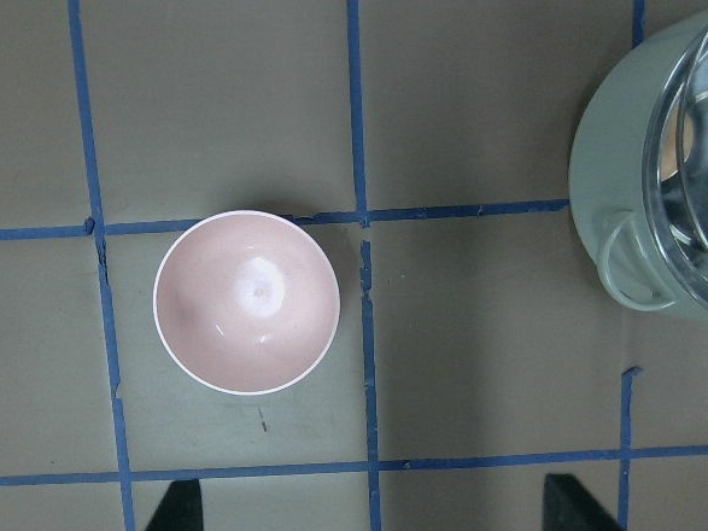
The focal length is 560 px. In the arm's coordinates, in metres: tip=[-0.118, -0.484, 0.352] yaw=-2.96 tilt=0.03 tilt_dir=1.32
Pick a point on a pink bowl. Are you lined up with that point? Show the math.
Pink bowl: pixel (245, 290)
Going straight down, the gripper lands at: (344, 301)
Offset right in the picture ≈ -0.089 m
Offset up in the picture ≈ 0.011 m
Picture right, in the arm's axes = (cos(yaw), sin(yaw)) = (cos(-2.96), sin(-2.96)) = (-0.984, -0.181)
Picture up, in the arm's axes = (-sin(yaw), cos(yaw)) = (0.181, -0.984)
Move = offset right × picture right + offset up × picture up = -0.089 × (-0.984, -0.181) + 0.011 × (0.181, -0.984) = (0.090, 0.005) m
Goal = tip + move = (-0.118, -0.484) + (0.090, 0.005) = (-0.028, -0.479) m
Length of the move = √(0.090² + 0.005²) = 0.090 m
Lined up (within 0.02 m)? 0.090 ≥ 0.02, so no
